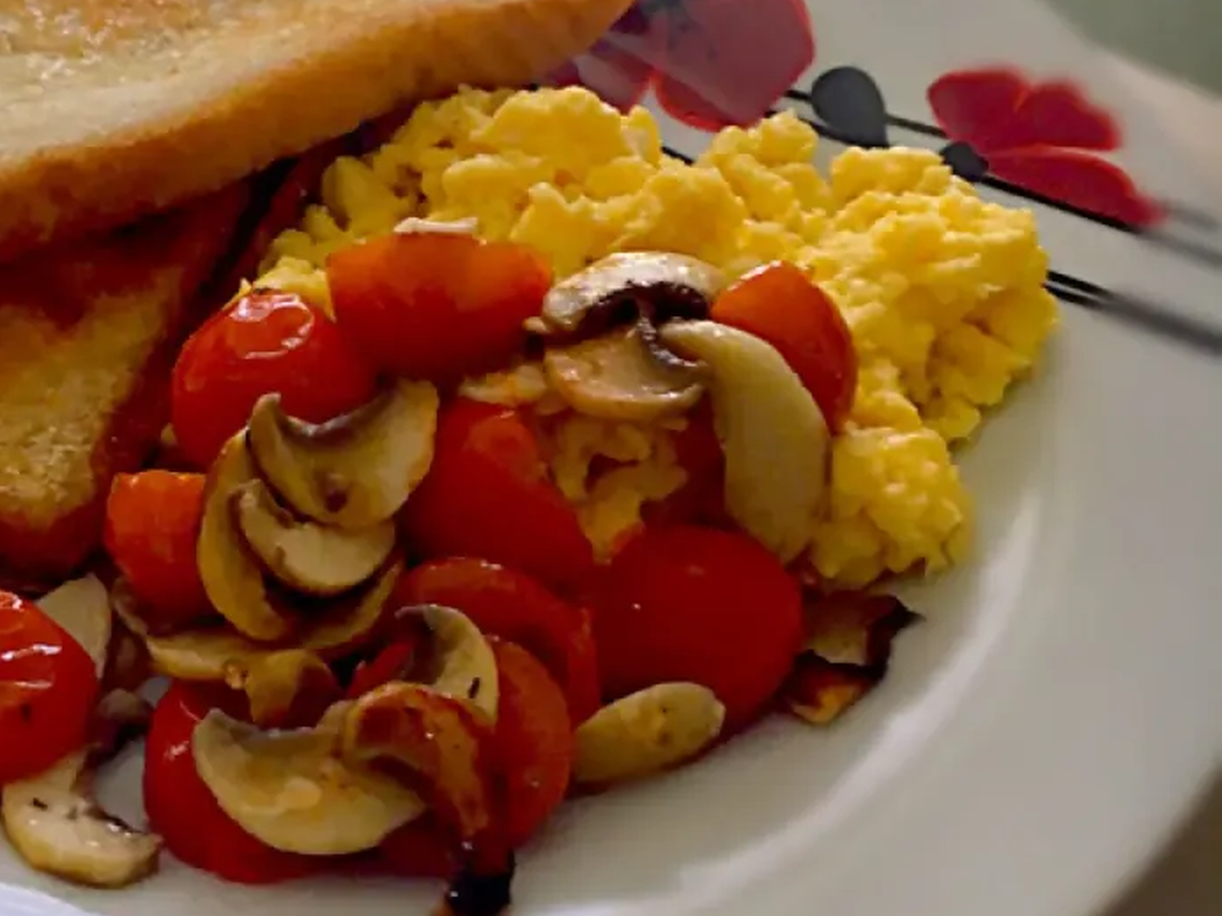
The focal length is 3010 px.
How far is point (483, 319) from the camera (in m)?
0.314
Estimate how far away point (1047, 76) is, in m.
0.371
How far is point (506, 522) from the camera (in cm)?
30.7
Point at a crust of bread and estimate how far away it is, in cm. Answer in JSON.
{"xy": [216, 78], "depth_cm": 36.5}
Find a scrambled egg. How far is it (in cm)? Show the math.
Location: (738, 218)
Opposite edges: (338, 163), (1003, 388)
Span in the image = √((1003 − 338)² + (388 − 163)²) = 702 px
True span ≈ 7.8 cm
Distance from the camera = focal length × true span ÷ span in the image = 3010 × 7.8 ÷ 702 = 33.4 cm
